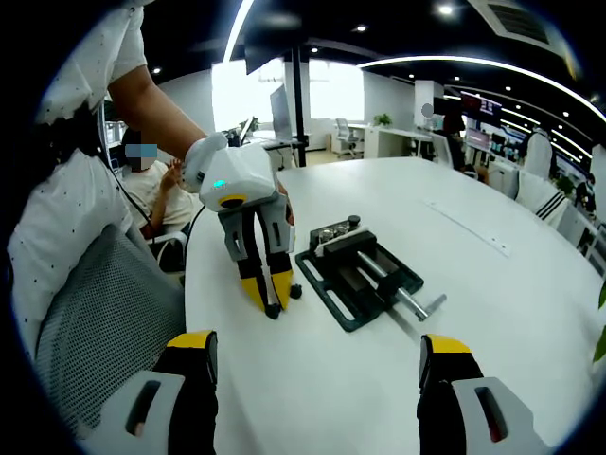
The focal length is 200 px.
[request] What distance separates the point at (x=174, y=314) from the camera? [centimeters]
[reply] 23.5
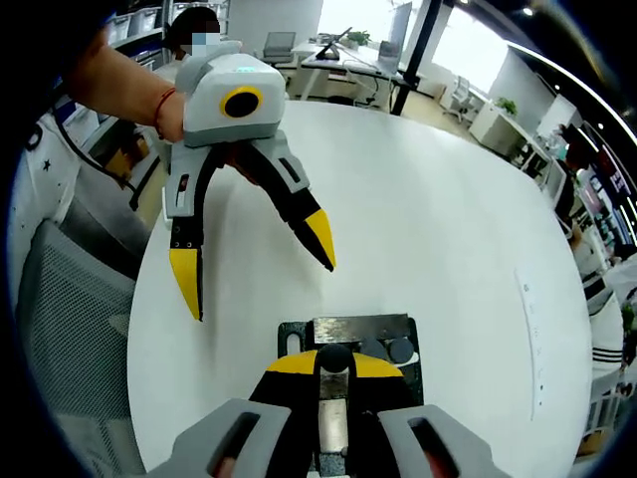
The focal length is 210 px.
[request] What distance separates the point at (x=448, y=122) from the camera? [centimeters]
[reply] 256.8
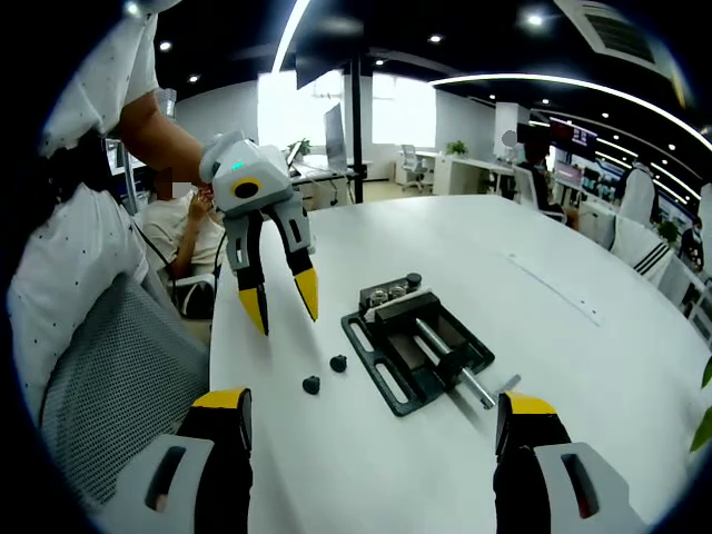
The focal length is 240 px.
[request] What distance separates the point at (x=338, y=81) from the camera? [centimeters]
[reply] 321.3
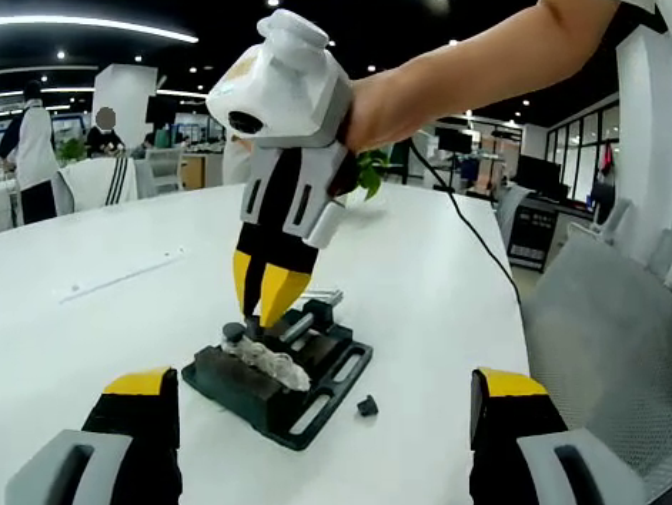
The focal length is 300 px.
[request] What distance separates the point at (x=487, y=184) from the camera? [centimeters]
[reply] 540.1
